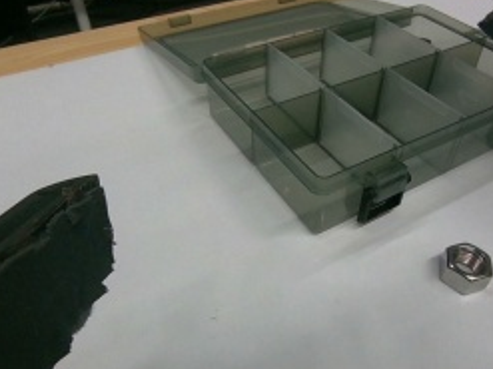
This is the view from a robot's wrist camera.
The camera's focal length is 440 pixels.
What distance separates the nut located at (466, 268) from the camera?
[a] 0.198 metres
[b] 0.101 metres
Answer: [a] 0.198 metres
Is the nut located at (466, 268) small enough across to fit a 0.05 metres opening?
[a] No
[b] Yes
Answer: [b] Yes
